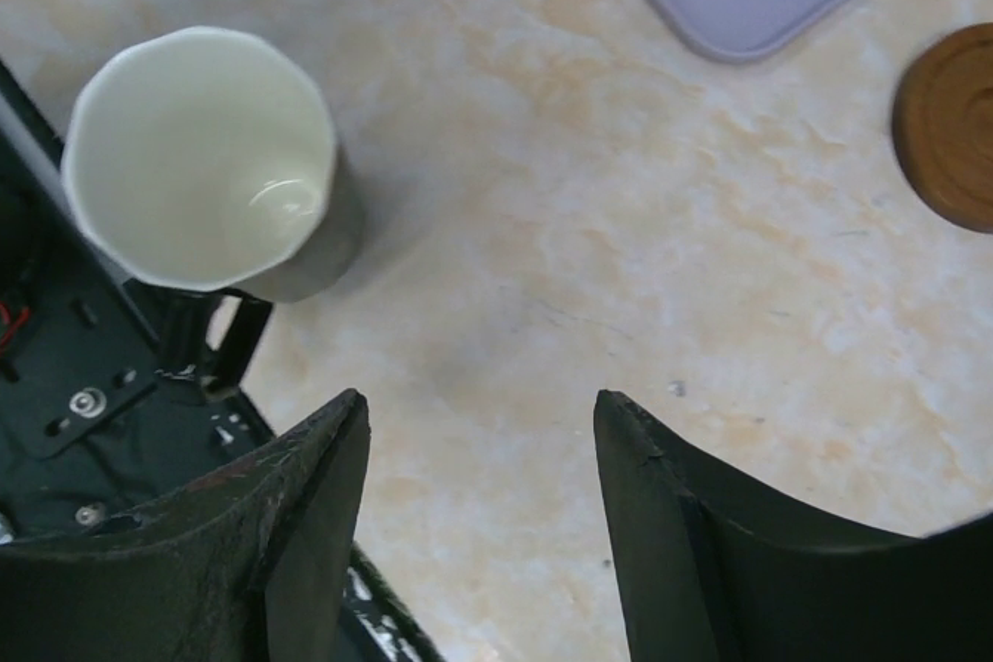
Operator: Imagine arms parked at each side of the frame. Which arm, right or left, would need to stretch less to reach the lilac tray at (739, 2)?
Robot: Right.
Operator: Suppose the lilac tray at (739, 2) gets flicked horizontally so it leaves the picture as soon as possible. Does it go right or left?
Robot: Right.
